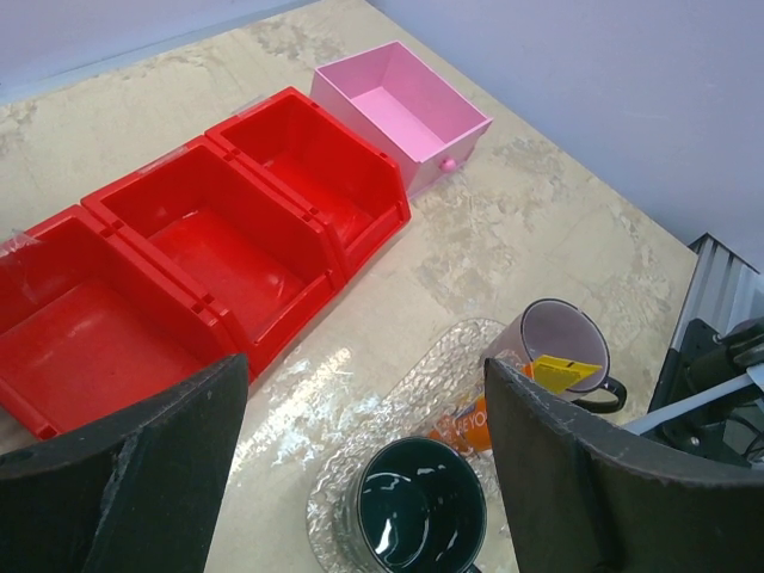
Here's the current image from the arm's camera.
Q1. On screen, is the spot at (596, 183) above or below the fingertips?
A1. Above

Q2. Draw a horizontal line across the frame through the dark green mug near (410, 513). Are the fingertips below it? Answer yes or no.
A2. No

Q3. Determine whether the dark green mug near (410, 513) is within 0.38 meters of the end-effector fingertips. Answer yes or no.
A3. Yes

